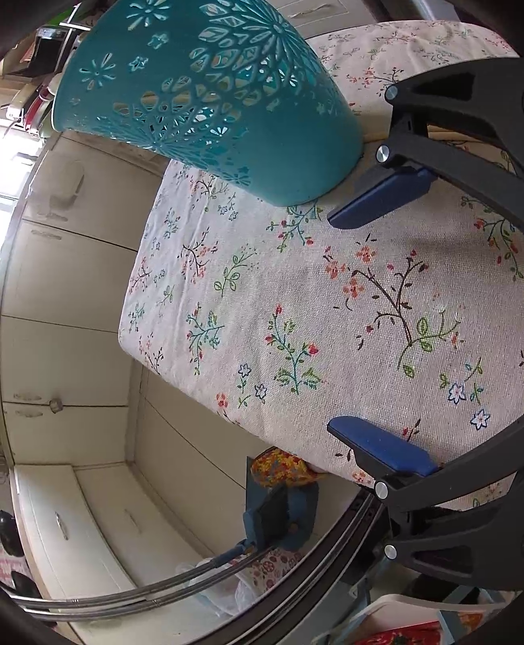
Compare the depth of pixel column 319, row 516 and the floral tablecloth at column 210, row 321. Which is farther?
pixel column 319, row 516
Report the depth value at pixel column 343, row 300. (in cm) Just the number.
12.6
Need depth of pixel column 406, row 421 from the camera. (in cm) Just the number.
9.4
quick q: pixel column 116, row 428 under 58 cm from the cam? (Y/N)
N
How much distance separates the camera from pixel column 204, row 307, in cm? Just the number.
19.5
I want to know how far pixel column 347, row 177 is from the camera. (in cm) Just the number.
13.3
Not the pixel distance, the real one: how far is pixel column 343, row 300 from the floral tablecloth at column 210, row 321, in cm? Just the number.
10.4
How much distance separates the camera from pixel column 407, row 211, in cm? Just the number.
10.7
